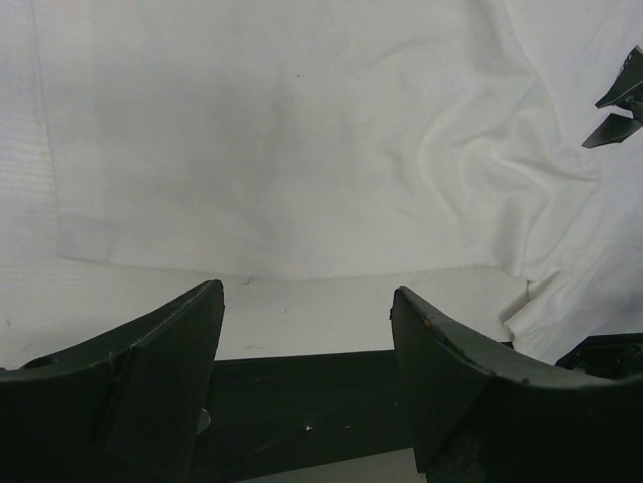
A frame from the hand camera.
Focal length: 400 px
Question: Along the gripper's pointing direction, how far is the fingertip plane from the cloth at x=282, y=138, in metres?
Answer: 0.113

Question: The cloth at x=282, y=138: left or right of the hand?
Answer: left

